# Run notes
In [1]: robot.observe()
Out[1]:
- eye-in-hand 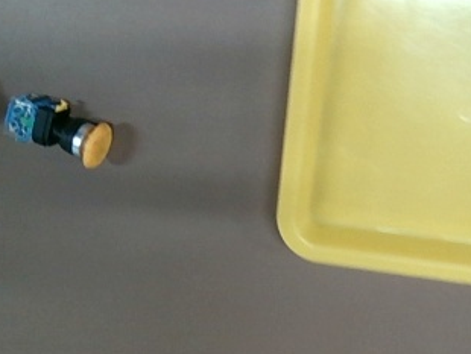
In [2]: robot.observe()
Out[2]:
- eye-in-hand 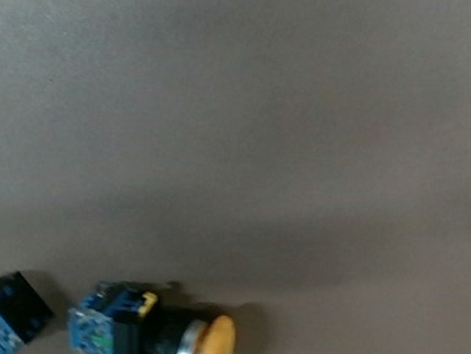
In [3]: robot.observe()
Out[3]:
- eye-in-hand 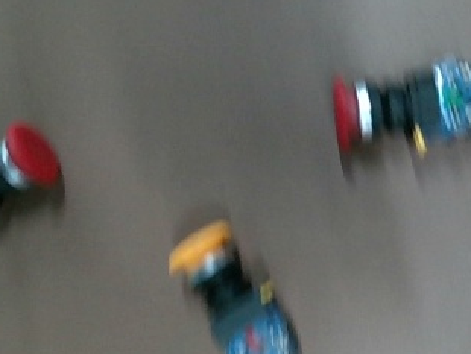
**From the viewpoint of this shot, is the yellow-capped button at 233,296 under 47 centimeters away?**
Yep.

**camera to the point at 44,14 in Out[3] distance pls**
Around 38 centimeters.

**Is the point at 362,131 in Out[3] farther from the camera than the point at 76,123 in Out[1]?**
Nope.

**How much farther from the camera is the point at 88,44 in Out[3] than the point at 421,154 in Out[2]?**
13 centimeters.

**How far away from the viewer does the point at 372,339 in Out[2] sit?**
Around 28 centimeters.

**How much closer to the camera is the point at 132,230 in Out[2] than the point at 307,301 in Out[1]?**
21 centimeters.

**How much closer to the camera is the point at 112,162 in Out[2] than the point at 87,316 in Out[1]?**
27 centimeters.

